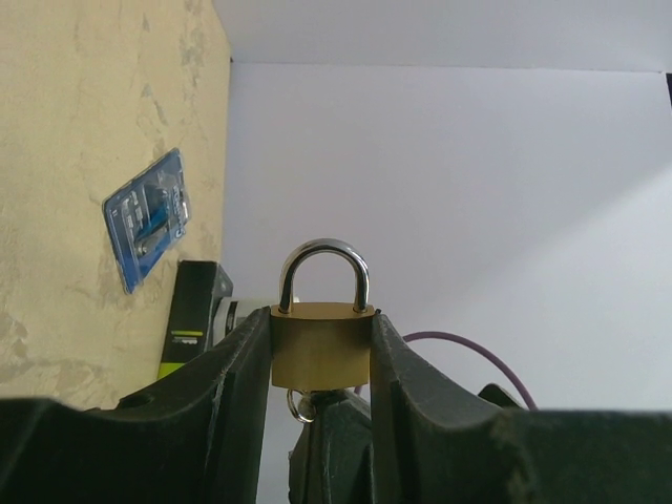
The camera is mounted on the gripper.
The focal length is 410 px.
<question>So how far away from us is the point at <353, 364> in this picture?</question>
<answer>14.7cm</answer>
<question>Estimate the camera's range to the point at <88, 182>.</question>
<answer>34.6cm</answer>
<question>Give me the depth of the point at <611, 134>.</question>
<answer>84.7cm</answer>
